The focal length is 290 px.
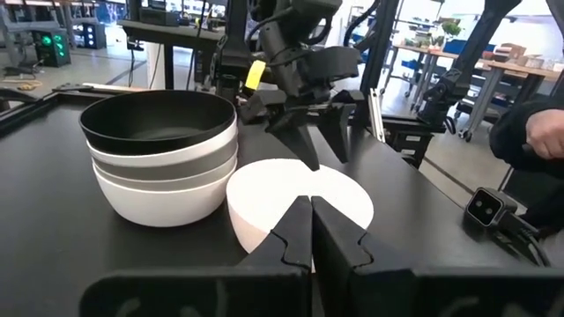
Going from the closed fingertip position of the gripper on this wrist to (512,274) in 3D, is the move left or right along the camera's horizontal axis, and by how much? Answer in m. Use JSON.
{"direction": "right", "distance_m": 0.018}

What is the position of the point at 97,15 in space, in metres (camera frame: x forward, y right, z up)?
(5.059, -3.355, 2.622)

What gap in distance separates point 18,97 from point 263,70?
1.664 ft

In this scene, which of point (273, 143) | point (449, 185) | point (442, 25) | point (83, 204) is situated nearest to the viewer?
point (83, 204)

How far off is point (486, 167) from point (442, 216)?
331.0 cm

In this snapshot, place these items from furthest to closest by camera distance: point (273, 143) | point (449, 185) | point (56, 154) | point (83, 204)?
point (449, 185) → point (273, 143) → point (56, 154) → point (83, 204)

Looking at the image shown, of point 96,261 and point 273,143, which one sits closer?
point 96,261

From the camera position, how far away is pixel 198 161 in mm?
299

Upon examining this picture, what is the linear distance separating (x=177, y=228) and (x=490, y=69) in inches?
179.23

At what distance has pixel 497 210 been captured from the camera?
40.4cm

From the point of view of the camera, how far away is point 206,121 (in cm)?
40.5

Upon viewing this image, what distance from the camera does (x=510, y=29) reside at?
13.221ft

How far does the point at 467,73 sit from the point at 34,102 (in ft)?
3.243

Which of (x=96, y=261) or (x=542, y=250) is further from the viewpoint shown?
(x=542, y=250)

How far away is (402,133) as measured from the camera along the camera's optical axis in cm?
82.5

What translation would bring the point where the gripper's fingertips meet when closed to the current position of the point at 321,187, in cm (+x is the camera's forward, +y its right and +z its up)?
(27.6, 4.0, -1.6)

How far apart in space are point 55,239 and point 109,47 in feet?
21.131

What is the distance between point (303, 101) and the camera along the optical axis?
363 millimetres

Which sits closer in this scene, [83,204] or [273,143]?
[83,204]

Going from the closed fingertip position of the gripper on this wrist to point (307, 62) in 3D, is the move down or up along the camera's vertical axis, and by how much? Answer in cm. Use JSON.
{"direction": "up", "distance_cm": 13.6}

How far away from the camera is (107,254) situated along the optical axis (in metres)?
0.279

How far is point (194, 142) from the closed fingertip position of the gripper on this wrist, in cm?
20.6

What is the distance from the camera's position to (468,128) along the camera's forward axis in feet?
12.917

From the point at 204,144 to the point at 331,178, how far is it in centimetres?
17.9

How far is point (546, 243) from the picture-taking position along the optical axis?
40.2cm

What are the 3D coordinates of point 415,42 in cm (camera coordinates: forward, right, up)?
(472.9, 219.3, 198.4)

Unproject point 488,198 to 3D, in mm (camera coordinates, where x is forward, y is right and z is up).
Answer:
(415, 301, -55)
